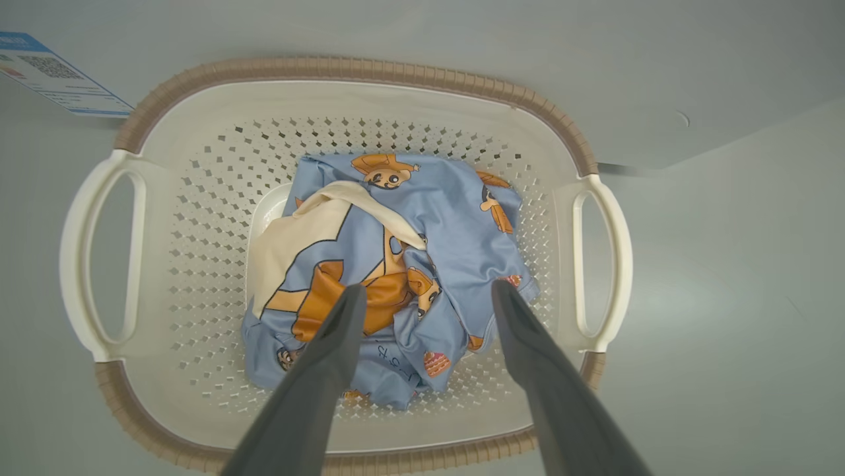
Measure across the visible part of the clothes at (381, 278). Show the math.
Actual span: about 22.2 cm
Edge pixels: (249, 267), (538, 293)
Span in the image = sqrt((538 - 249)^2 + (293 - 267)^2) = 290 px
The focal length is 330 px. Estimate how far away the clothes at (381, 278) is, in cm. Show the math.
Distance from the camera = focal length * actual span / span in the image = 330 * 22.2 / 290 = 25.3 cm
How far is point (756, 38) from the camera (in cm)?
15.9
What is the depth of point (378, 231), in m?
0.237
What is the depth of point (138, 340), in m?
0.174
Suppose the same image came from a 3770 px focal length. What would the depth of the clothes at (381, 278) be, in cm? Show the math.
Distance from the camera = focal length * actual span / span in the image = 3770 * 22.2 / 290 = 288.6 cm
